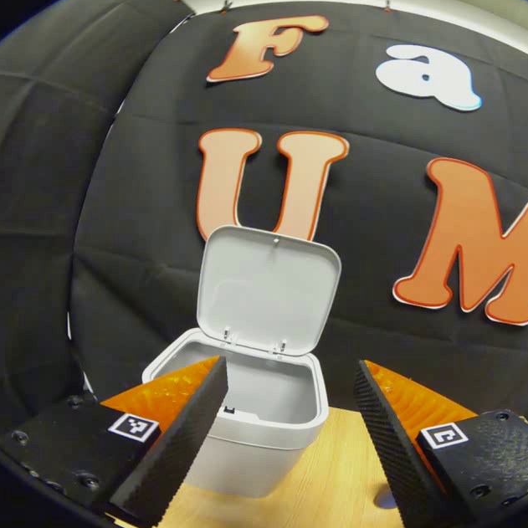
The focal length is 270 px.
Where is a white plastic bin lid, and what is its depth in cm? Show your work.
Position in the image: (269, 273)
Opposite edges: (201, 276), (330, 306)
Size in the image = √((330 - 201)² + (306 - 276)²) = 132 px
Actual size ≈ 20.7 cm
Depth = focal length × actual size / size in the image = 270 × 20.7 / 132 = 42.3 cm
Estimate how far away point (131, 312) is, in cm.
60.7
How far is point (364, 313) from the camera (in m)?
0.504
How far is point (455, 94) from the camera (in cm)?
39.8
